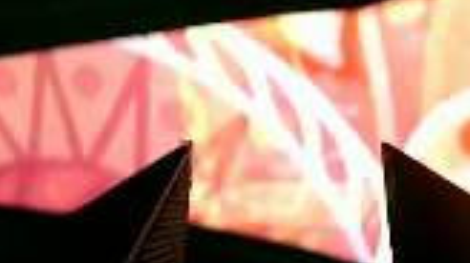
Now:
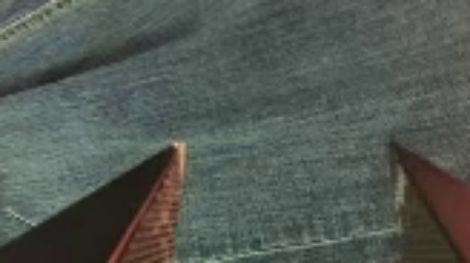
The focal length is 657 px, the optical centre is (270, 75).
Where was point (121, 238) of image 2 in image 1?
on the gripper
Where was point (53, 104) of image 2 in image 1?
out of view
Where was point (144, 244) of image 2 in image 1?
on the gripper
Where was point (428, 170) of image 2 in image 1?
on the gripper
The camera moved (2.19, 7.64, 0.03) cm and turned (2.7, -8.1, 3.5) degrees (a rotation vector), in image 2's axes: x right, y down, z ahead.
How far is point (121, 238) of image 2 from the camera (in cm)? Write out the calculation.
In image 1: it moves with the camera, so can't triangulate
Estimated depth ~ 11.9 cm
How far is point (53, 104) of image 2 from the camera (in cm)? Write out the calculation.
In image 1: out of view, so can't triangulate
Estimated depth ~ 46.6 cm
